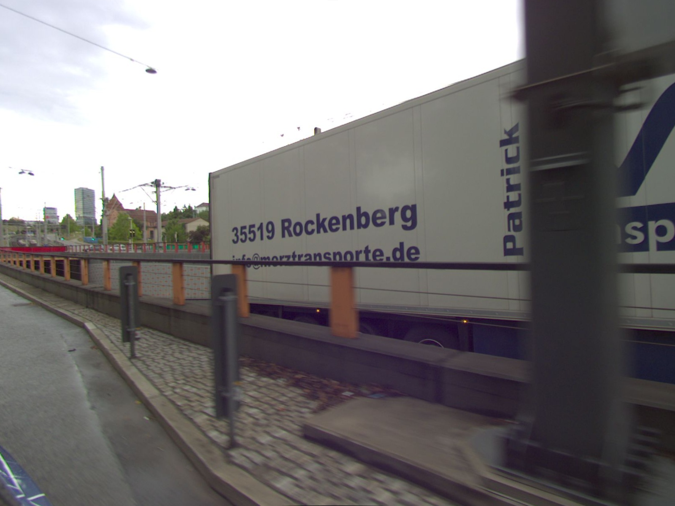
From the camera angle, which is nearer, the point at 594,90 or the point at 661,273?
the point at 594,90

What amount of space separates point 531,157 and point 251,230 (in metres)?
6.81

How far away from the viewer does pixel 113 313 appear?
8.86 metres

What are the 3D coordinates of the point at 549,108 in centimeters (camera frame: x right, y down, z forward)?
(103, -69, 206)

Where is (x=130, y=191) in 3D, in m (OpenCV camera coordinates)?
(-21.48, -6.18, 43.61)

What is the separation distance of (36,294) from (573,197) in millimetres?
16279

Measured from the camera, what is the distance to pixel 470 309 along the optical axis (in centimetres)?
510

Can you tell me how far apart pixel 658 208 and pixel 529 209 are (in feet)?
8.36

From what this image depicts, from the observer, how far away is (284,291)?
25.2 ft

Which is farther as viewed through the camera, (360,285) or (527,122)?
(360,285)

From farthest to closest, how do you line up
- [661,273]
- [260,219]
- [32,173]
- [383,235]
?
[32,173]
[260,219]
[383,235]
[661,273]

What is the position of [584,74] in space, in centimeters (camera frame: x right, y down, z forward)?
(113, -79, 193)

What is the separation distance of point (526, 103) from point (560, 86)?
8.1 inches

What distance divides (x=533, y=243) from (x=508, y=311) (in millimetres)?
2931

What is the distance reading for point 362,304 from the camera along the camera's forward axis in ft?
20.8

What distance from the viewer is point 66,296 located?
11.8 metres

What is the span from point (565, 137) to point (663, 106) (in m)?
2.67

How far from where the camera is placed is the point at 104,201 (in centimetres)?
5723

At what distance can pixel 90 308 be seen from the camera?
33.2 feet

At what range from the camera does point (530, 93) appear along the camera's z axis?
6.89 feet

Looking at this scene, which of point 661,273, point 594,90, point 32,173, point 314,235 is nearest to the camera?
point 594,90

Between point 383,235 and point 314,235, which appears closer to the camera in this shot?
point 383,235

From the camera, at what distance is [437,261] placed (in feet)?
11.4
